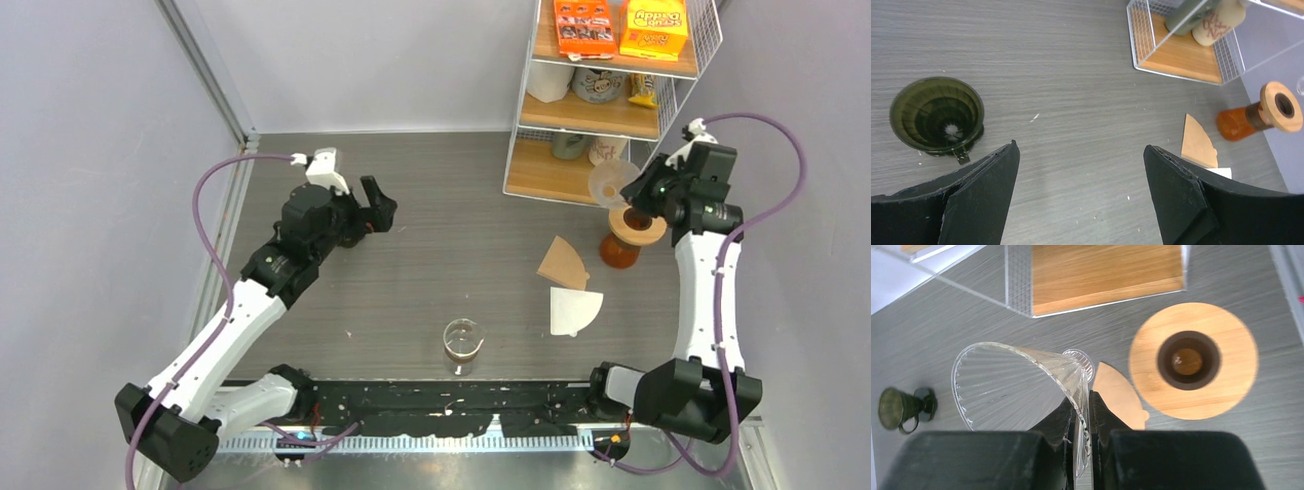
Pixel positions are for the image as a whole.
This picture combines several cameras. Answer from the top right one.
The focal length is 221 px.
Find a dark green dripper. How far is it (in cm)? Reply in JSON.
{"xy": [937, 115], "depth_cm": 33.6}
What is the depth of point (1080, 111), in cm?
45.7
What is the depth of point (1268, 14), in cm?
64.9
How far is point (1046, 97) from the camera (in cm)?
44.0
